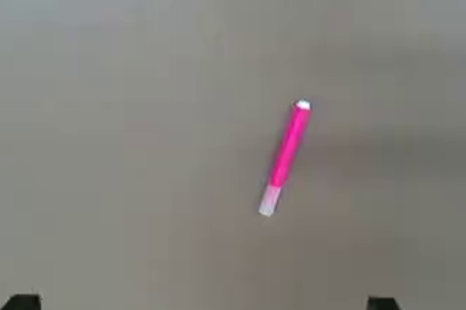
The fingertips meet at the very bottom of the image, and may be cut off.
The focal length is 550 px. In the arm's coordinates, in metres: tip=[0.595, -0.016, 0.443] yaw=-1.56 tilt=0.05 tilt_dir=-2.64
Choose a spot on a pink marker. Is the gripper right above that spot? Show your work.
Pink marker: pixel (299, 121)
Spot straight below the gripper: (225, 101)
Error right in the image ≈ 0.078 m
Error up in the image ≈ -0.021 m
Image right, in the arm's axes = (cos(yaw), sin(yaw)) = (cos(-1.56), sin(-1.56)) = (0.011, -1.000)
Image up, in the arm's axes = (-sin(yaw), cos(yaw)) = (1.000, 0.011)
Move = error right × image right + error up × image up = 0.078 × (0.011, -1.000) + (-0.021) × (1.000, 0.011) = (-0.020, -0.078) m
Target = tip + move = (0.595, -0.016) + (-0.020, -0.078) = (0.575, -0.094) m
Length of the move = √((-0.020)² + (-0.078)²) = 0.081 m
Lined up (within 0.02 m)? 0.081 ≥ 0.02, so no
